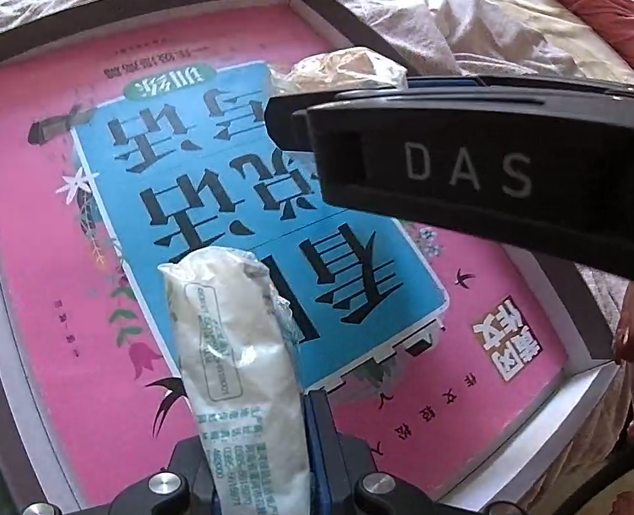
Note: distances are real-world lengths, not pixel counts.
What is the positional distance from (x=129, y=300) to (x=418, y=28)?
0.835 ft

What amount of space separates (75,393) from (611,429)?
0.307 m

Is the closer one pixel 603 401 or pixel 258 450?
pixel 258 450

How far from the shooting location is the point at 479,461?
0.481 ft

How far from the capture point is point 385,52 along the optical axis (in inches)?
8.50

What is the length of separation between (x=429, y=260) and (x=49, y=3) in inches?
12.56

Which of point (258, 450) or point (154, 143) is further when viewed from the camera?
point (154, 143)

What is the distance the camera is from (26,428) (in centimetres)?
10.0

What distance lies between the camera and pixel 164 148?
17.7 cm

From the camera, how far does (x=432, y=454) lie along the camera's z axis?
0.142 meters

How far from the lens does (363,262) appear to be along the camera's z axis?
0.569 feet

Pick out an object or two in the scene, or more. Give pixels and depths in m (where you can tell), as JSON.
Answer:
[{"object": "white wrapped roll", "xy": [242, 406], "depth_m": 0.078}, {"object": "clear-wrapped bun", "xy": [340, 71]}]

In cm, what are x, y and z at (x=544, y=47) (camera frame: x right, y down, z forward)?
(23.4, -21.7, 33.8)

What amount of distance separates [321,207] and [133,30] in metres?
0.167

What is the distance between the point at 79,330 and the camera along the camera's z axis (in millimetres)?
131

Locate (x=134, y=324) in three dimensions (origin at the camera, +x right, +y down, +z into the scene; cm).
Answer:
(-6.5, 2.3, 13.8)

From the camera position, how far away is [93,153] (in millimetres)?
167

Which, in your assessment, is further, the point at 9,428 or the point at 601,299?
the point at 601,299
